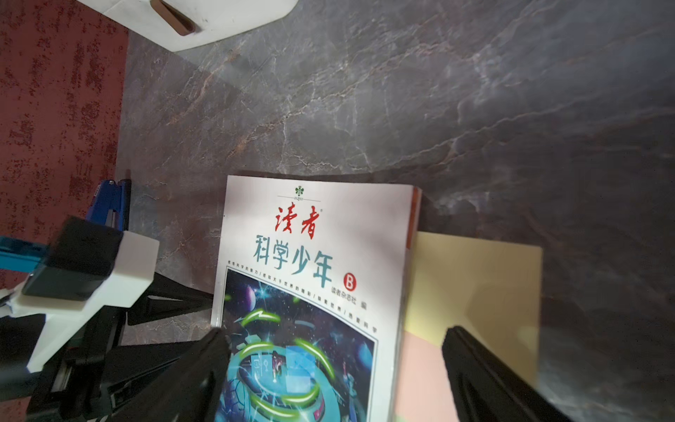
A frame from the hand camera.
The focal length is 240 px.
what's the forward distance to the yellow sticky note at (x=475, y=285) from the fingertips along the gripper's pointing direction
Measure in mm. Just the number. 32
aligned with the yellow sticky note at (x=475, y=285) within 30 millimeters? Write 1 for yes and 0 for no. 0
